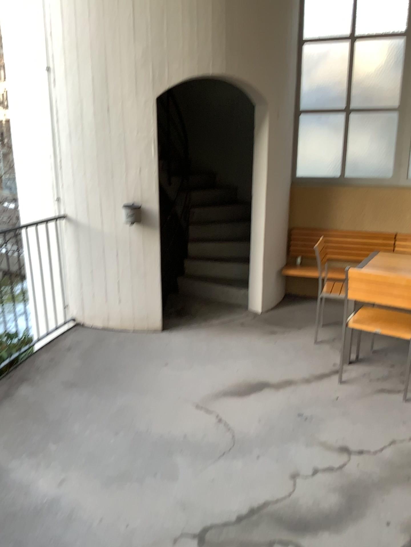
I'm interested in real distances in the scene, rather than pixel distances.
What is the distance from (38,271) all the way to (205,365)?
1.90 metres

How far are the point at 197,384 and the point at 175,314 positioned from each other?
140cm

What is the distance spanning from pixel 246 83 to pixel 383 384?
265 centimetres

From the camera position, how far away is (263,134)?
424 cm

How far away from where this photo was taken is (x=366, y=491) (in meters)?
2.19

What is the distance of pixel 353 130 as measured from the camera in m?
4.78

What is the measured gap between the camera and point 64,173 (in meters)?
3.93

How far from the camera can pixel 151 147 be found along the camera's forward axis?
12.1 ft

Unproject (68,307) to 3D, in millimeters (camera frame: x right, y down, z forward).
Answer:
(-1285, 380, 4293)

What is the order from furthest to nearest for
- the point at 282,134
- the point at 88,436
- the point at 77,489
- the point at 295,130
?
the point at 295,130 > the point at 282,134 > the point at 88,436 > the point at 77,489

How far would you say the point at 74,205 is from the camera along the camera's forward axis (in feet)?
12.9

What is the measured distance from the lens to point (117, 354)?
11.9 ft

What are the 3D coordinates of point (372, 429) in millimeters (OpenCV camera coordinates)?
(981, 949, 2658)

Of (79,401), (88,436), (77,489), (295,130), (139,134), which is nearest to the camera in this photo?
(77,489)

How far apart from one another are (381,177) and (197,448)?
3.56m

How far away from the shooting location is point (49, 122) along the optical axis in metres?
3.89

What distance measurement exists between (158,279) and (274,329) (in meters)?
1.16

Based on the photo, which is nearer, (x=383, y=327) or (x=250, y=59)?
(x=383, y=327)

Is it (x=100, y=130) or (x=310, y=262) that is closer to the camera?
(x=100, y=130)

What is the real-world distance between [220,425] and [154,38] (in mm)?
2886

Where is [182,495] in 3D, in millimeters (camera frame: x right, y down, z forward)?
(-107, 1079, 2146)

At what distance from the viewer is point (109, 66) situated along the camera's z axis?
3588 millimetres

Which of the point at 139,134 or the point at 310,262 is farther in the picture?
the point at 310,262
